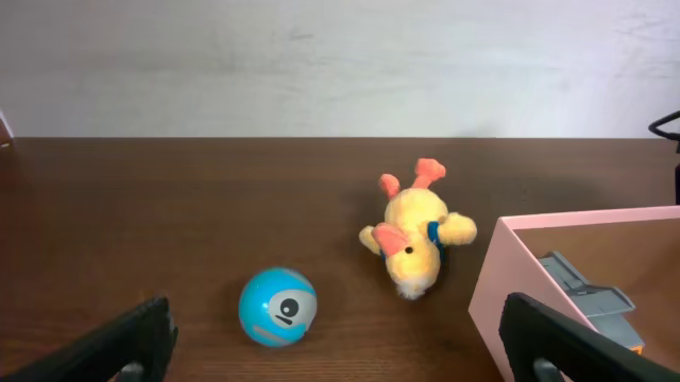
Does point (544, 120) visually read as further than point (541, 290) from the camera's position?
Yes

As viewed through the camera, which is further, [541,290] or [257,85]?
[257,85]

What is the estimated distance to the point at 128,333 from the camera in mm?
75

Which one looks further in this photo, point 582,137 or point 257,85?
point 582,137

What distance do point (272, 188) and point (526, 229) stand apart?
318 millimetres

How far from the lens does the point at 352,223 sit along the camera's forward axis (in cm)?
40.8

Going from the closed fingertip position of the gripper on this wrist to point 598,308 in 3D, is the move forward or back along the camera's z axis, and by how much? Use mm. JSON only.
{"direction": "forward", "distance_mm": 115}

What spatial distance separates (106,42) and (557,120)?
770 millimetres

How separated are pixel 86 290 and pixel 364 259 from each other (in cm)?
26.2

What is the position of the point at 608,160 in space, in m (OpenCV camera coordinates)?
(0.447, -0.052, 0.571)

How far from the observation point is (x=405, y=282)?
0.294m

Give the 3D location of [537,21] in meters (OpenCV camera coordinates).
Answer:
(0.310, -0.270, 0.541)

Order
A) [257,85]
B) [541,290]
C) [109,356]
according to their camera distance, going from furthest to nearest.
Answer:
[257,85] → [541,290] → [109,356]

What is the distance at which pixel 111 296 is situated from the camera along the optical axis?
0.308 m

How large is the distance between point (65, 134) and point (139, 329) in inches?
26.98

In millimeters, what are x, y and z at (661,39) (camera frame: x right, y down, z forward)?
(529, -252, 566)

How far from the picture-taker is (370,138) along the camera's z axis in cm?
62.3

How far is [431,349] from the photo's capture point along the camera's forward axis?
0.271 meters

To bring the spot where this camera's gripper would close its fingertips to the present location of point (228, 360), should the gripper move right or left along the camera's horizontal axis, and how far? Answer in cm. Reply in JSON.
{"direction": "left", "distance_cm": 8.4}

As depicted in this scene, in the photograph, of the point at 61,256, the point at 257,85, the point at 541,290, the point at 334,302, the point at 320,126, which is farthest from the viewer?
the point at 320,126

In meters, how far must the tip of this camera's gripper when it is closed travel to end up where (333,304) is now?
0.221

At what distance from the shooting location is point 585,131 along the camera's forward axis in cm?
64.1

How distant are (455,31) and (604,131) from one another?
0.359 meters

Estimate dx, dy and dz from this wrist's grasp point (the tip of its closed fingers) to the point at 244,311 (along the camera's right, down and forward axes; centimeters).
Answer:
(-6.8, 5.2, 15.0)

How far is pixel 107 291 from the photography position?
31.2 centimetres

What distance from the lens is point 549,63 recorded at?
1.885ft

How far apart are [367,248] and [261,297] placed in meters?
0.153
